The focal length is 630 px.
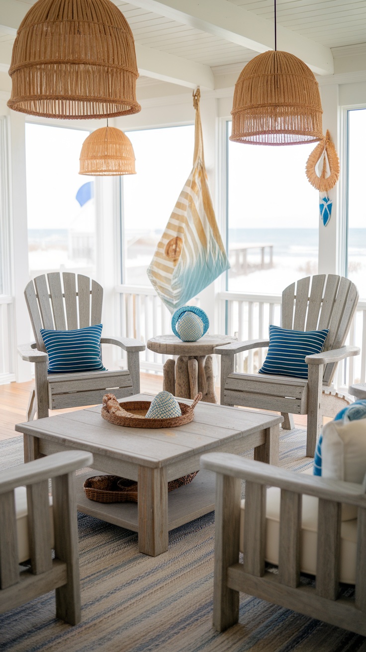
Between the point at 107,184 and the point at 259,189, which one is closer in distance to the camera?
the point at 259,189

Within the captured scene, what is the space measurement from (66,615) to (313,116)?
2332mm

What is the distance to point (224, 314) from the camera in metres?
5.51

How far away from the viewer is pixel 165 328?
19.3 ft

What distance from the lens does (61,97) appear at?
90.1 inches

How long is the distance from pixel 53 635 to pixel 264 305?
12.0 ft

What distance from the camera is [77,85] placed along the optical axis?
2.29 meters

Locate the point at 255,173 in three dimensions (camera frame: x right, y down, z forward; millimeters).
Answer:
(601, -1266, 5273)

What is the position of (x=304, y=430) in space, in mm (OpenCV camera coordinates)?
(805, 693, 4223)

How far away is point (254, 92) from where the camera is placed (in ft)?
9.66

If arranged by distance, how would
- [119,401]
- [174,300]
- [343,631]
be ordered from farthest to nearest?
[174,300]
[119,401]
[343,631]

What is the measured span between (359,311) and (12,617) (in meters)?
3.45

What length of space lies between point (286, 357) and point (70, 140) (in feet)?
11.0

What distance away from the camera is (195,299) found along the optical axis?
573cm

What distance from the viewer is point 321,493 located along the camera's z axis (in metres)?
1.62

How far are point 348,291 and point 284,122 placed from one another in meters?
1.41

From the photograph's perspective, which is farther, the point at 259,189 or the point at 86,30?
the point at 259,189

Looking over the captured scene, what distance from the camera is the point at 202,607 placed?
212 centimetres

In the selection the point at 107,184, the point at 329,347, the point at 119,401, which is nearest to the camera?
the point at 119,401

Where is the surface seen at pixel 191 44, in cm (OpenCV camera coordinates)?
(6, -202, 455)

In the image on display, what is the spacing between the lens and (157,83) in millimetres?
5641

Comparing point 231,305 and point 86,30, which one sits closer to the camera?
point 86,30

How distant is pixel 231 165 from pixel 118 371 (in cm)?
237
